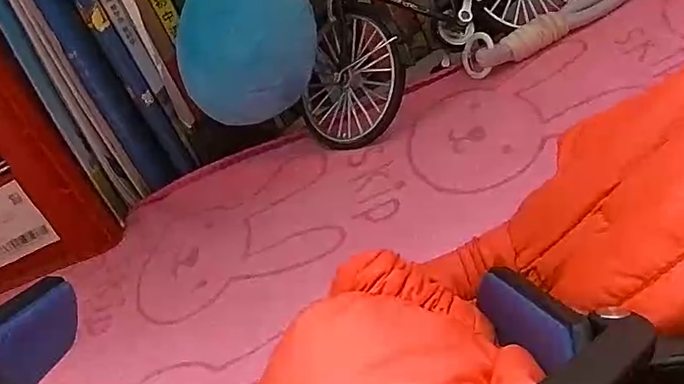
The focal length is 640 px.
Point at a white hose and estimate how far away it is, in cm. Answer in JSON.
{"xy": [600, 2], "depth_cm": 27.1}
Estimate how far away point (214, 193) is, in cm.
30.4
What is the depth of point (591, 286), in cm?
10.8
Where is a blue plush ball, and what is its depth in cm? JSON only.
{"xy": [246, 28], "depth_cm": 26.7}
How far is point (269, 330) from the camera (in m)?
0.21
